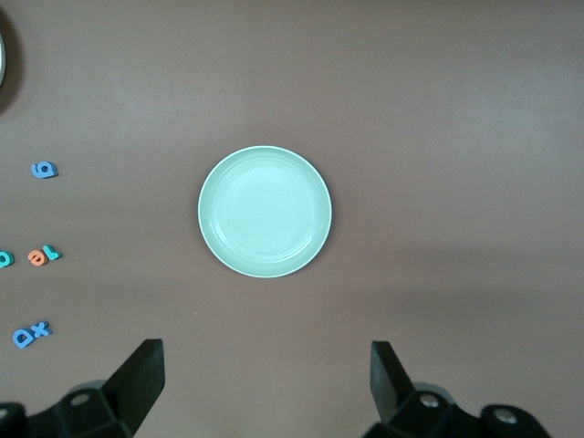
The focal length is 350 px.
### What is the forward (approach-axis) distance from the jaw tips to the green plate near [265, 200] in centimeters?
38.4

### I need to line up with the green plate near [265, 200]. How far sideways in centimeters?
left: 3.0

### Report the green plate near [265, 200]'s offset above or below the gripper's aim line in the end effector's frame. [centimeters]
up: 4.6

